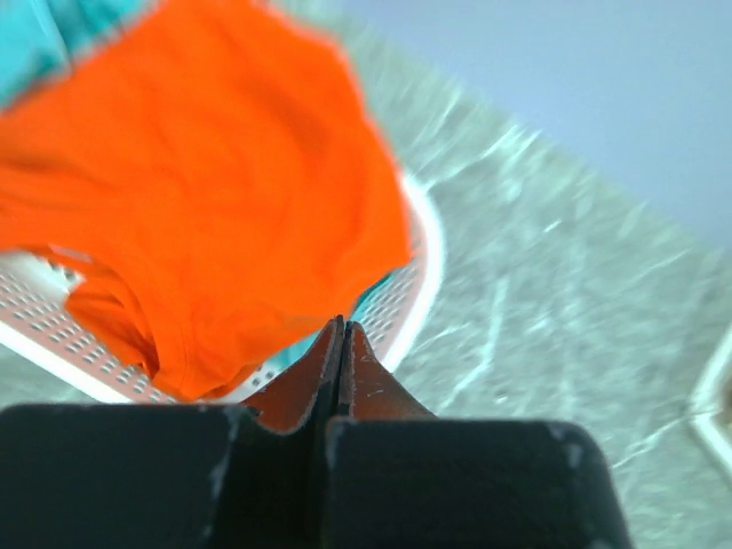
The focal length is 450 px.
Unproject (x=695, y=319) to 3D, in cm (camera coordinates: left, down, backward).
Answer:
(-43.5, 5.5, -58.0)

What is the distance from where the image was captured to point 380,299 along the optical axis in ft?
1.241

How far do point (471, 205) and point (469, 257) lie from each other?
0.181 ft

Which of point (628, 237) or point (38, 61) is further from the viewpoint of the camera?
point (628, 237)

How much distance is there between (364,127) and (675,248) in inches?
19.40

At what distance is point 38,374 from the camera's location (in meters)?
0.322

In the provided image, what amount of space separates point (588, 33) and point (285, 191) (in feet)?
0.944

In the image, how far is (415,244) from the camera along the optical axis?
357 mm

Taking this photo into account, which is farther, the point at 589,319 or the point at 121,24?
the point at 589,319

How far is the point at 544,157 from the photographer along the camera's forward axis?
505 mm

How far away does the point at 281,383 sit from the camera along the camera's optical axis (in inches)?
3.57

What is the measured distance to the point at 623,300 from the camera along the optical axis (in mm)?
536

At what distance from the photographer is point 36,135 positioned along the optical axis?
0.273 metres

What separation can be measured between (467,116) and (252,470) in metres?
0.483

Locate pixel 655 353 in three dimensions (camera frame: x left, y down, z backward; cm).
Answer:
(-36.2, 9.5, -55.1)

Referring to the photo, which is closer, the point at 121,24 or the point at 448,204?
the point at 121,24

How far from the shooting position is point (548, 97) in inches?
17.72

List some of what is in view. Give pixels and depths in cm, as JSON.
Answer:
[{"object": "bright orange t-shirt", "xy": [217, 183], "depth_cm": 30.8}, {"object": "teal t-shirt", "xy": [34, 34], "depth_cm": 26.3}, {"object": "white lattice basket", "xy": [418, 269], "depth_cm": 35.4}]
